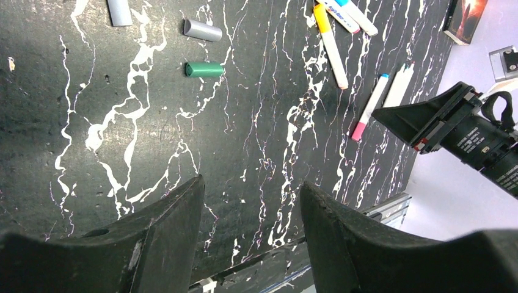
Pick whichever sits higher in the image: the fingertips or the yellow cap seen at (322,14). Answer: In the image, the yellow cap seen at (322,14) appears higher than the fingertips.
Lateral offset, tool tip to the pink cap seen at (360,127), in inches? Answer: 7.1 in to the right or so.
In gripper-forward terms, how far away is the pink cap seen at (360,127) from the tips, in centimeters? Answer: Roughly 23.5 cm.
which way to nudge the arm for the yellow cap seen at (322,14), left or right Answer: Going by the photo, right.
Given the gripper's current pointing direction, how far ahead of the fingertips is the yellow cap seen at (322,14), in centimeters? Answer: 22.9 cm along the approach axis.
